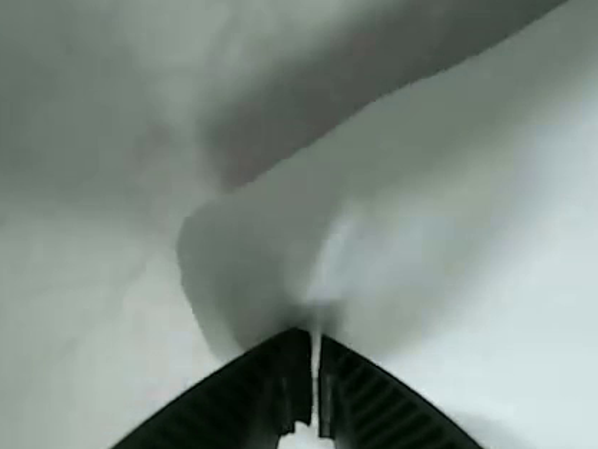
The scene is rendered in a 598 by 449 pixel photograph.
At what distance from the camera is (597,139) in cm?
12.7

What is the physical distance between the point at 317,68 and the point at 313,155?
0.059ft

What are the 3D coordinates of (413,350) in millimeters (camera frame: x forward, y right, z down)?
(151, 27, 30)

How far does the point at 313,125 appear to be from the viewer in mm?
140

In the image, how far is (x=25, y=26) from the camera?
139mm

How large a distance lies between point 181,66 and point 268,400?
0.233 feet

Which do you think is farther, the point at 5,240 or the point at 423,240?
the point at 5,240

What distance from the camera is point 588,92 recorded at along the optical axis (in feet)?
0.407

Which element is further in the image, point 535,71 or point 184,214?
point 184,214

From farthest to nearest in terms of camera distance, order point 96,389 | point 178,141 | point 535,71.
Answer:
point 96,389 > point 178,141 > point 535,71

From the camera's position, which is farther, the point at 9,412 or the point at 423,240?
the point at 9,412

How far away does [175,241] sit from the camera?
0.157 metres

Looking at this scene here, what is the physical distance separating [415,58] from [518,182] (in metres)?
0.033

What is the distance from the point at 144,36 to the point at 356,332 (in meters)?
0.078

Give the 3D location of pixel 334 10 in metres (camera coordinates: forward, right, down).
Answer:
(0.130, 0.007, -0.042)

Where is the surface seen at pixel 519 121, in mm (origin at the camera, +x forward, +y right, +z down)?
(128, 44, -21)

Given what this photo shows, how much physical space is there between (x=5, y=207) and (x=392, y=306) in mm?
94

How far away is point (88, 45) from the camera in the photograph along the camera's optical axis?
13.9 centimetres

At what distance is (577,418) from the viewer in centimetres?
15.6

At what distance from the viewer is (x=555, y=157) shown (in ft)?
0.426

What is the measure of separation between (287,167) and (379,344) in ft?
0.154

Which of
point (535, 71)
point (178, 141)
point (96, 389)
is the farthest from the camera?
point (96, 389)

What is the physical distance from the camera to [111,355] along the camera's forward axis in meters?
0.174
